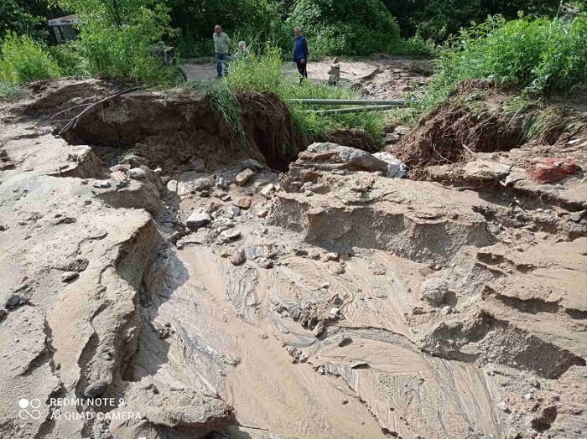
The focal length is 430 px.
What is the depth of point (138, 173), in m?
4.887
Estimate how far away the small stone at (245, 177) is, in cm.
552.3
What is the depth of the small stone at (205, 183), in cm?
550.6
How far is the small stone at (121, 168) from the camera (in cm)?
515.6
